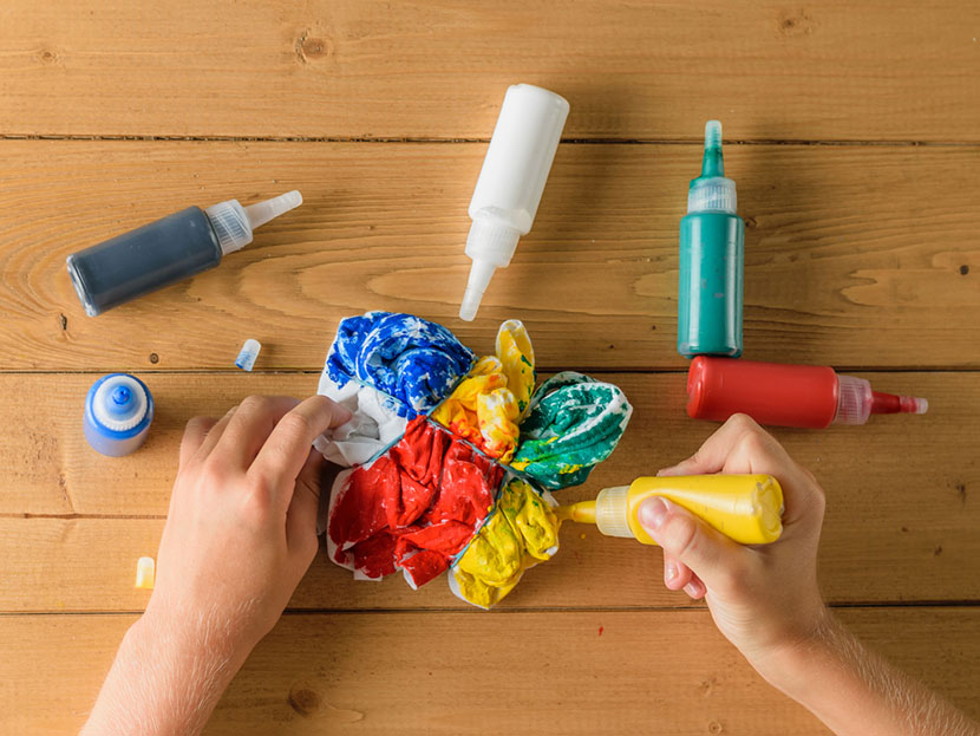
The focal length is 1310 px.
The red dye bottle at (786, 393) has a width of 1.3 inches.
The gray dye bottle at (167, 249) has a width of 1.4 inches.
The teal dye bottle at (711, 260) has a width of 1.4 inches.
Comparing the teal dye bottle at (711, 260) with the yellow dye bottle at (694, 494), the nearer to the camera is the yellow dye bottle.
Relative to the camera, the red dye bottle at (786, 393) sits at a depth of 28.9 inches.
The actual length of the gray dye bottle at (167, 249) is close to 5.4 inches.
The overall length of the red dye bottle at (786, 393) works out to 5.3 inches.
